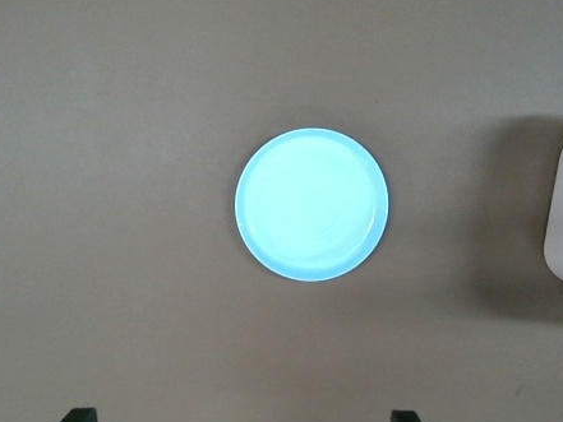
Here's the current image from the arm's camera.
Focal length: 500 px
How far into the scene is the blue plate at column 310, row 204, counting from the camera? Approx. 61.3 cm.
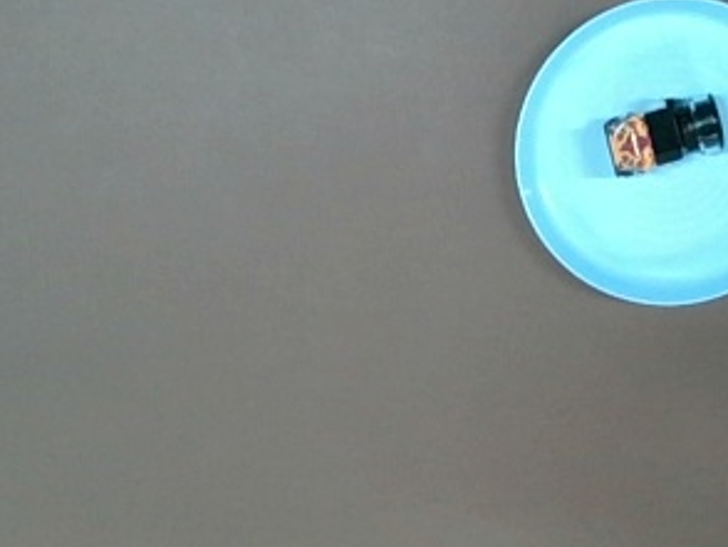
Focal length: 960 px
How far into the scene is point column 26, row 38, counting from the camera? Approx. 66.0 cm.
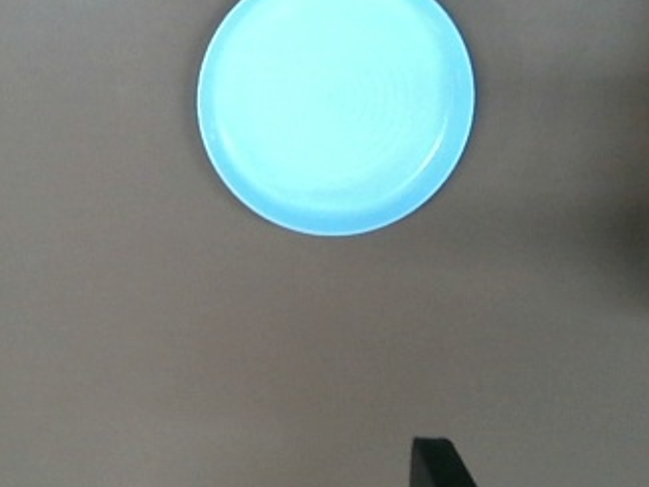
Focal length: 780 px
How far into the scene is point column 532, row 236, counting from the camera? Approx. 57.3 cm.
